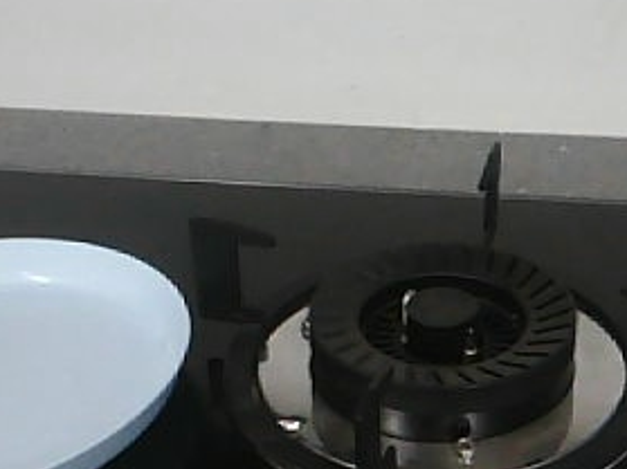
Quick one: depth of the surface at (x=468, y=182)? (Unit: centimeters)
around 63.7 cm
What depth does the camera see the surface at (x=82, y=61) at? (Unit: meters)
around 0.742 m
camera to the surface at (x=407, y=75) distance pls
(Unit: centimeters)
around 70.2 cm
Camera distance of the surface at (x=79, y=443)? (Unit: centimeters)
around 42.6 cm
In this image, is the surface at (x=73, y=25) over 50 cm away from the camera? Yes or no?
yes
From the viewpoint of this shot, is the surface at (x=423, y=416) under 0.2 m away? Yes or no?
no
